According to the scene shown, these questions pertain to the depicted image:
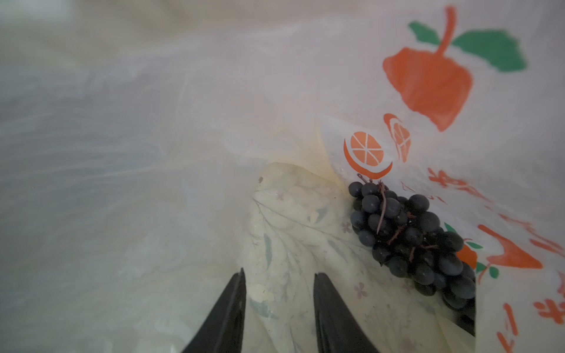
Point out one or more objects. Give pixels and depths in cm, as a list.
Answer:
- dark grapes (406, 242): 19.5 cm

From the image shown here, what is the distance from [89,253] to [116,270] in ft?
0.114

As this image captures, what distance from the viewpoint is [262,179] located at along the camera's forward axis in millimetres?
257

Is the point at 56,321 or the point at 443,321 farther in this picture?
the point at 443,321

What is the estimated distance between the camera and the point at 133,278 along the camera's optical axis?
0.190 meters

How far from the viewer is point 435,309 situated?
20.6cm

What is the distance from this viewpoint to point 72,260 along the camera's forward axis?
191 millimetres

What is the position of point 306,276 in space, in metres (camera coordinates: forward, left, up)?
(0.208, -0.028, -0.102)

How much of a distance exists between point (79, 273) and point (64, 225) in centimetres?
5.3

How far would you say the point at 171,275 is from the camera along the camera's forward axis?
0.640 ft

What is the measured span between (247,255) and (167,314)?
0.084 m

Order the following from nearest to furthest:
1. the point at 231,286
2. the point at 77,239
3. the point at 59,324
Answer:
the point at 231,286 < the point at 59,324 < the point at 77,239

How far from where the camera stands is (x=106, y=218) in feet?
0.699

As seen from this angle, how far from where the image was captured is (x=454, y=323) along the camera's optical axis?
0.202m

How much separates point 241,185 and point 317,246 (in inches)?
4.50

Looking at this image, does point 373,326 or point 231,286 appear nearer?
point 231,286

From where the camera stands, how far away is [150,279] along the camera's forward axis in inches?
7.55

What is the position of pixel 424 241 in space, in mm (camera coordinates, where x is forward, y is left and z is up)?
(200, -147, -65)
